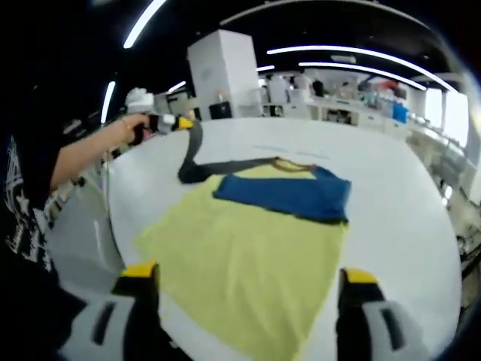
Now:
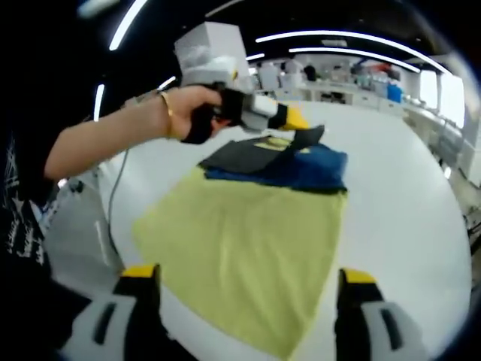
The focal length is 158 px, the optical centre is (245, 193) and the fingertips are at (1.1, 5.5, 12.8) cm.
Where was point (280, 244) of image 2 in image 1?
[282, 268]
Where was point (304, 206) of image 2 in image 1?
[306, 234]
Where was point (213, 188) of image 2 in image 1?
[219, 208]
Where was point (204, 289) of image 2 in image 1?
[208, 304]
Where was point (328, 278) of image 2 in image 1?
[325, 299]
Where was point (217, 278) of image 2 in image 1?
[221, 294]
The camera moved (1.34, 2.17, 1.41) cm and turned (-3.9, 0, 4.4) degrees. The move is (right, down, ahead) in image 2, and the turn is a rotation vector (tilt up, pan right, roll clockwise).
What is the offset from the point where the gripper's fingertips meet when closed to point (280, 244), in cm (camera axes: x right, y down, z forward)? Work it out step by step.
Match in image 1: (282, 268)
Lens distortion: small
Corrected for the turn = (282, 268) rotated by (3.9, 0, -4.4) degrees = (286, 252)
Disparity in y = 252 - 244 = 8 px, too small to triangulate
Estimated depth ≈ 18.7 cm
Right of the camera ≈ 4.3 cm
Down from the camera ≈ 6.3 cm
From the fingertips = (right, down, depth) - fingertips = (4.3, 6.3, 18.7) - (1.1, 5.5, 12.8) = (3.2, 0.8, 5.9) cm
If I closed now, would that point be between the fingertips? no
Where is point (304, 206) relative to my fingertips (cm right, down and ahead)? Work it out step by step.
Match in image 1: (306, 234)
Lens distortion: too large to triangulate
Estimated depth ≈ 22.3 cm
Right of the camera ≈ 8.6 cm
Down from the camera ≈ 1.9 cm
From the fingertips = (right, down, depth) - fingertips = (8.6, 1.9, 22.3) - (1.1, 5.5, 12.8) = (7.5, -3.6, 9.5) cm
If I closed now, would that point be between the fingertips? no
